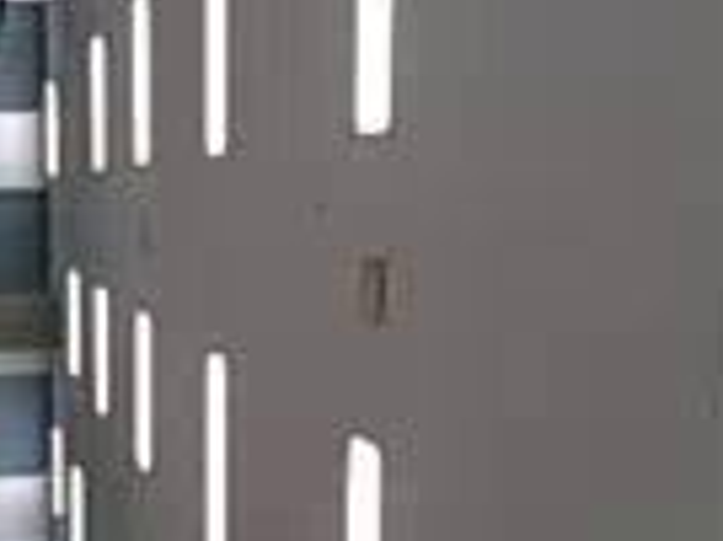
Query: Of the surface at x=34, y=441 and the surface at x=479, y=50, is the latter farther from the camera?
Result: No
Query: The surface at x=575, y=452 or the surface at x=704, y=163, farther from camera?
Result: The surface at x=575, y=452
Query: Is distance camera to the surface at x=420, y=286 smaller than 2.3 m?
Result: No
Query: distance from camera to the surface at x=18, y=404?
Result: 12.61 m
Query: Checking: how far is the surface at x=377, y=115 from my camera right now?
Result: 4.45 m
